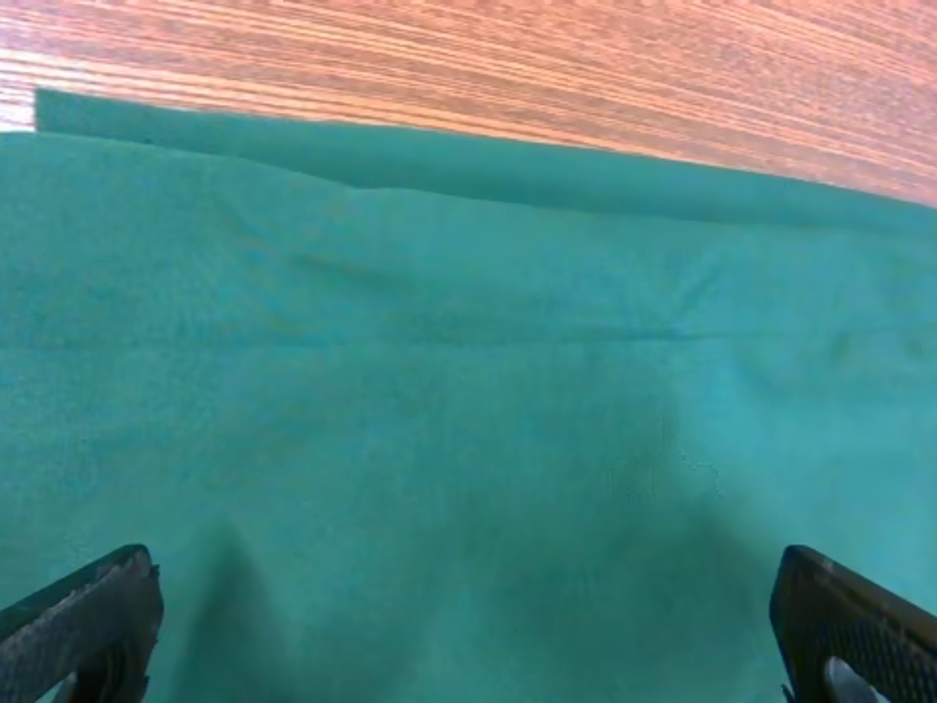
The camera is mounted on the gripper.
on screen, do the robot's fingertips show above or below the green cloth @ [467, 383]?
below
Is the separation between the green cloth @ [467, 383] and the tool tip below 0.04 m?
no
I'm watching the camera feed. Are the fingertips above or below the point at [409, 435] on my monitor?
below
